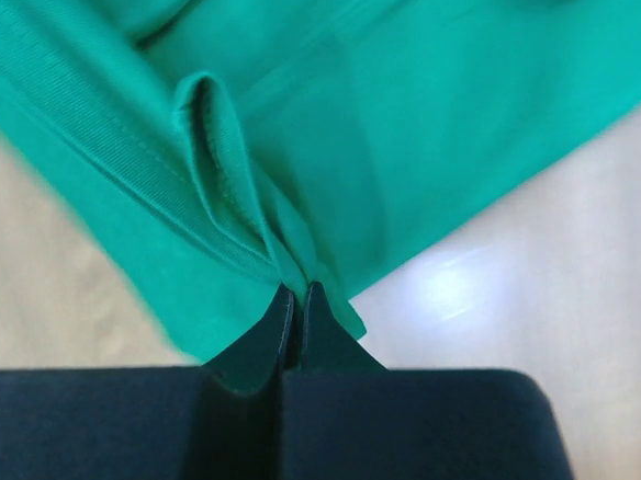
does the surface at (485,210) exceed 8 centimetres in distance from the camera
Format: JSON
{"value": true}
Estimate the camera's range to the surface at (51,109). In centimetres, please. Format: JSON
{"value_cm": 16.1}
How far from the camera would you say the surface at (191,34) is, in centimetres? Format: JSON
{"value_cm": 17.9}
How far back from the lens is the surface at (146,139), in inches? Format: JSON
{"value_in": 6.4}
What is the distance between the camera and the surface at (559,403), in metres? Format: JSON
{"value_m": 0.210}
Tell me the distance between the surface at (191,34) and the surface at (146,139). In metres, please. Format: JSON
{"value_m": 0.052}
